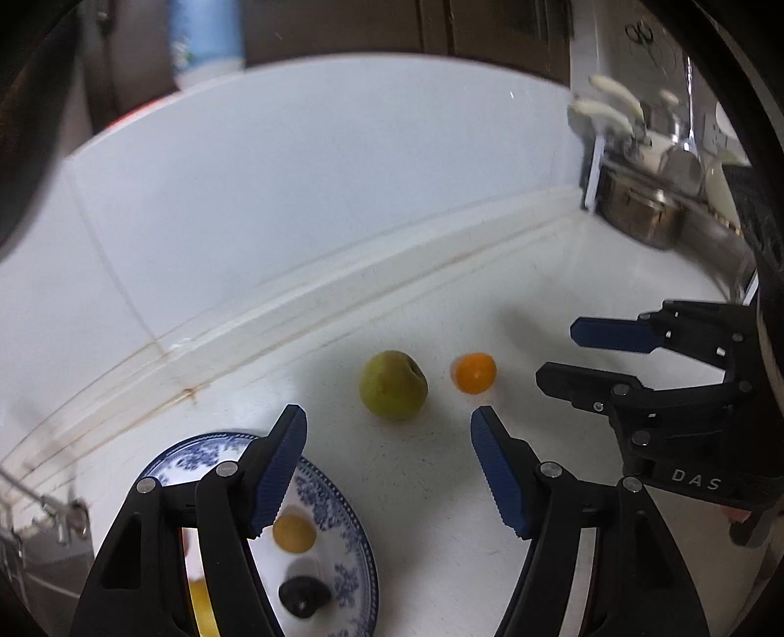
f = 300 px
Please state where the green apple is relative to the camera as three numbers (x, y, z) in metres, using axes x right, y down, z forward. (0.003, 0.034, 0.195)
